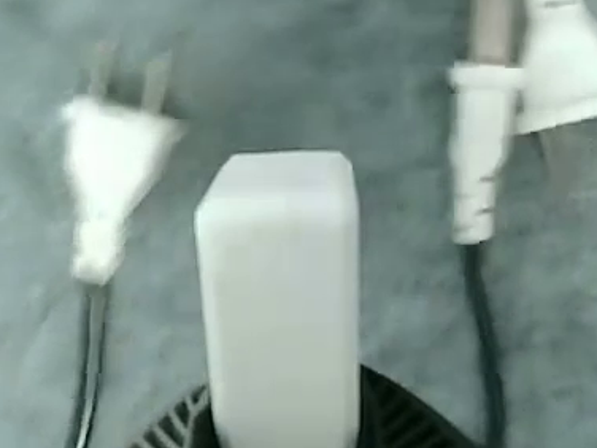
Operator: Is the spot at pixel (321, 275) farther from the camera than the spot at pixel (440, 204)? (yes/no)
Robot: No
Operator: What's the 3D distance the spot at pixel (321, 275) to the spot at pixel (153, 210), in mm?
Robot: 82 mm
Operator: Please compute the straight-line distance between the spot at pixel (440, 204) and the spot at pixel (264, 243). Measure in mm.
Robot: 76 mm
